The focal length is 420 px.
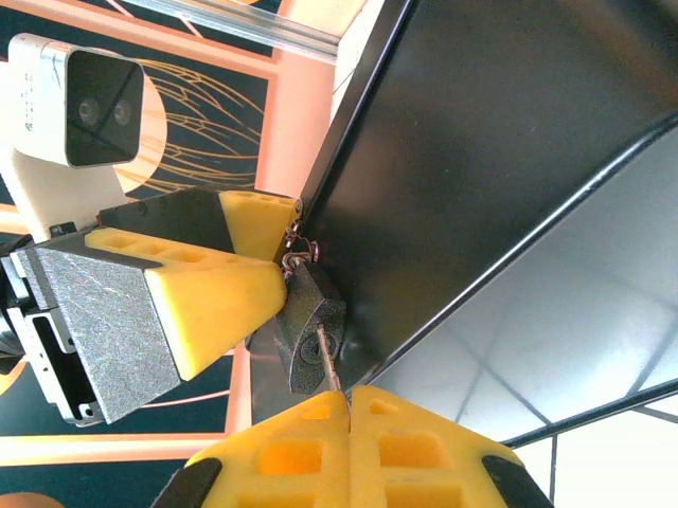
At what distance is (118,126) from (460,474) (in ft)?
0.594

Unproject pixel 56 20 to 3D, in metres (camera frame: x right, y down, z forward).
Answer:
(-0.456, -0.385, 0.670)

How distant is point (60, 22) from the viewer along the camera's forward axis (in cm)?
67.2

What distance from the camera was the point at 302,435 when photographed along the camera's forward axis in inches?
2.80

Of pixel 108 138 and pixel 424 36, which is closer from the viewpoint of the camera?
pixel 424 36

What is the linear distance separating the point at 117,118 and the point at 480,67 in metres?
0.151

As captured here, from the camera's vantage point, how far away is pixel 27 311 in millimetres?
142

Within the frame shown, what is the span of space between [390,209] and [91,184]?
145 millimetres

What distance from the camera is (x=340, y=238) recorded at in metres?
0.137

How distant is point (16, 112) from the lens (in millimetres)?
151

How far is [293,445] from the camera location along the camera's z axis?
7.1 centimetres

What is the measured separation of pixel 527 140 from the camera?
0.243 feet

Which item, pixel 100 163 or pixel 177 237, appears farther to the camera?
pixel 177 237

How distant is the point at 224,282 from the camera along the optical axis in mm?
122

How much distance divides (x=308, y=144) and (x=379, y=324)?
0.731 metres

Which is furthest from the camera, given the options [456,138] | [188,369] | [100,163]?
[100,163]

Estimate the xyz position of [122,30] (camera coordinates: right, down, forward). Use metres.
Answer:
(-0.368, -0.389, 0.704)
